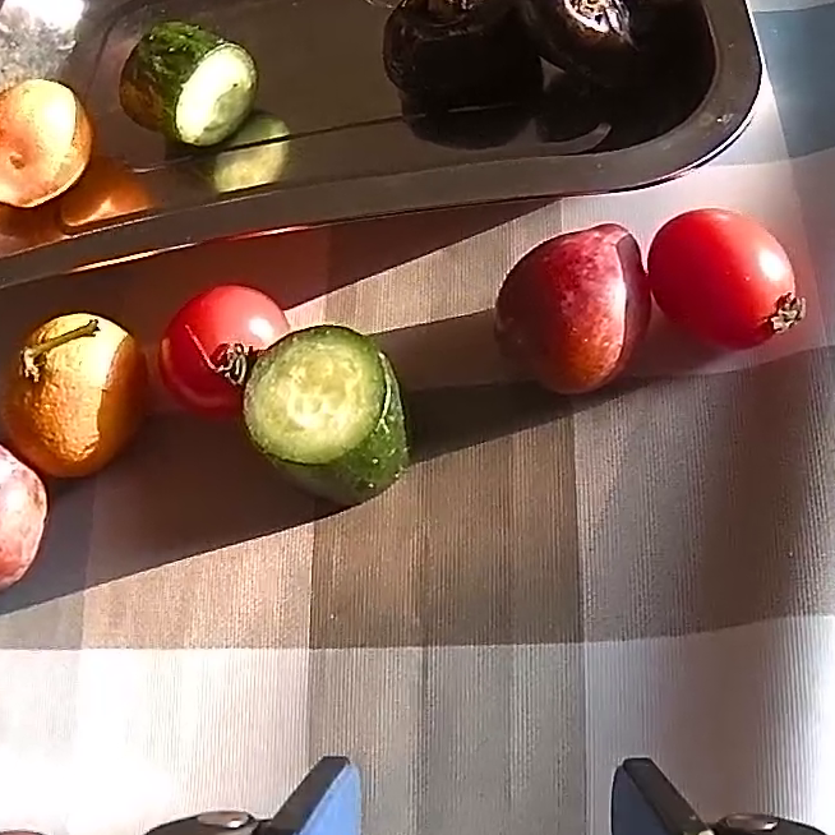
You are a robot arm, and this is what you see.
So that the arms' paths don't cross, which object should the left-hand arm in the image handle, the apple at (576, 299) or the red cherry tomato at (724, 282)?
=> The apple
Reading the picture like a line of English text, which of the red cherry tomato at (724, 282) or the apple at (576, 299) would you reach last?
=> The red cherry tomato
